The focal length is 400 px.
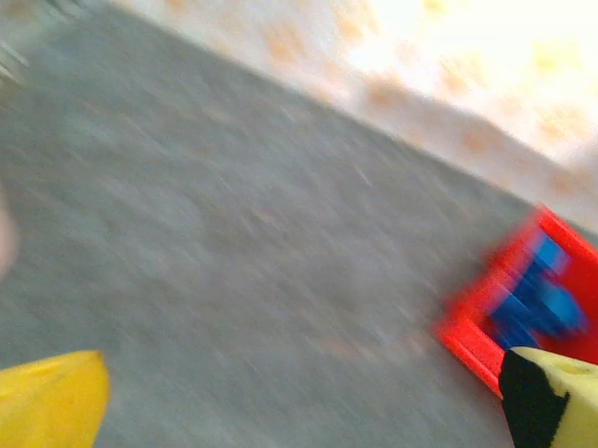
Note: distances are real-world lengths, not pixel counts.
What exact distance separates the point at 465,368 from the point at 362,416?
0.376 ft

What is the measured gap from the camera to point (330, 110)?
512 mm

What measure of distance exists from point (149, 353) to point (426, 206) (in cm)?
33.5

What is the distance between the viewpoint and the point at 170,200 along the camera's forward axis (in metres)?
0.347

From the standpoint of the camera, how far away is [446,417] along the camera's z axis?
0.316 metres

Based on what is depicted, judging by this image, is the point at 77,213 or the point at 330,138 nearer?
the point at 77,213

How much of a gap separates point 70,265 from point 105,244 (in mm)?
28

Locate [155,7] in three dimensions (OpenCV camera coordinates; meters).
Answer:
(-0.181, -0.274, 0.500)

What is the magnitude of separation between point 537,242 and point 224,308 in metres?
0.297

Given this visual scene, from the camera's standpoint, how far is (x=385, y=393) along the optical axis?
31.1cm

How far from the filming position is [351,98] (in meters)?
0.528

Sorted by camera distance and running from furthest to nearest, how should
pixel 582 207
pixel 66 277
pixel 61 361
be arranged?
1. pixel 582 207
2. pixel 66 277
3. pixel 61 361

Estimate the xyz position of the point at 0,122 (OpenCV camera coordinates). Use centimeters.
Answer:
(-25.1, -8.5, 33.3)

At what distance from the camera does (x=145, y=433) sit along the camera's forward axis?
0.791 feet

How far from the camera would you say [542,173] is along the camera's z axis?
1.794 ft

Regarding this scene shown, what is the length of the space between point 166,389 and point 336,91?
0.412 metres

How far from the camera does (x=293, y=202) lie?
15.58 inches

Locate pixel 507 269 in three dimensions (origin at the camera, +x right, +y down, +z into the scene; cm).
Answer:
(17.1, 3.7, 32.7)

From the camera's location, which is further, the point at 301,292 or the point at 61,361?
the point at 301,292

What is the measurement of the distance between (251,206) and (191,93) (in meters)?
0.162

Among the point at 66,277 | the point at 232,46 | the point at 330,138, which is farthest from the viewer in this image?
the point at 232,46

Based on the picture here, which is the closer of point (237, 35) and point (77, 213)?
point (77, 213)

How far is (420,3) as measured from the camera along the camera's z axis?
17.03 inches
